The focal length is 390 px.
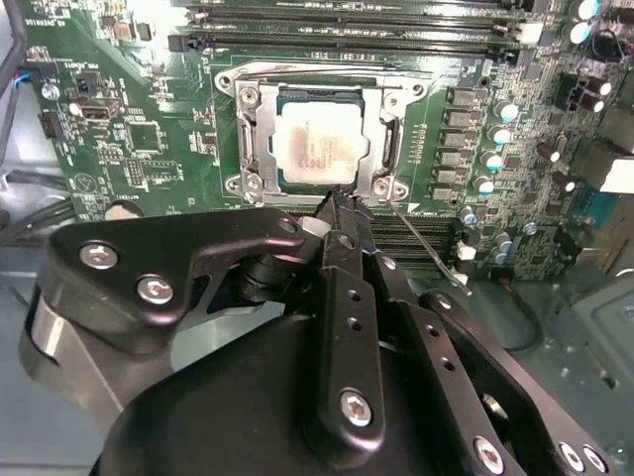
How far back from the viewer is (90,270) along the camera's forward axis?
0.217 ft

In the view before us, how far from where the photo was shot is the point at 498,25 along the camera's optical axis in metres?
0.171

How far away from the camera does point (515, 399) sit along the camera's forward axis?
0.298ft

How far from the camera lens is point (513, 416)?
3.53 inches

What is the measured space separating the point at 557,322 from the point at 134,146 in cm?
25.0

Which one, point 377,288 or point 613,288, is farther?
point 613,288

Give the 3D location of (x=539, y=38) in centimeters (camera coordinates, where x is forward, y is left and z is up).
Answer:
(17.7, -10.2, 9.0)

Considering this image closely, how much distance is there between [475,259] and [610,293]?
72 millimetres

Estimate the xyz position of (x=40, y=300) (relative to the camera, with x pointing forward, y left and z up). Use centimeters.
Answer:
(6.9, 4.9, -1.1)

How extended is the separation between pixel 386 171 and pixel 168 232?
151mm

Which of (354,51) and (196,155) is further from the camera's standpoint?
(196,155)

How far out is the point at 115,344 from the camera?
6.6cm

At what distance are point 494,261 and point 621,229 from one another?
66mm

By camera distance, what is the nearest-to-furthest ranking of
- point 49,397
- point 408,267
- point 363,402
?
point 363,402 < point 49,397 < point 408,267

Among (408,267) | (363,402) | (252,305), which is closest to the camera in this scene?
(363,402)

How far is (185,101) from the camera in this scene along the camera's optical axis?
0.196 metres

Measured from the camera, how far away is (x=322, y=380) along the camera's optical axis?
0.213 ft

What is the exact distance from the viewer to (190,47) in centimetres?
17.8

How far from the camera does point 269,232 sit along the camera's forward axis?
0.339 feet

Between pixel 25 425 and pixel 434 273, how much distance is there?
225 millimetres

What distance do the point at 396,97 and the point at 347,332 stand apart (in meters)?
0.143

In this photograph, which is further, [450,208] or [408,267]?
[408,267]

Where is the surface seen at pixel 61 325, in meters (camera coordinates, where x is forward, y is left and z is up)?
(0.068, 0.044, -0.016)
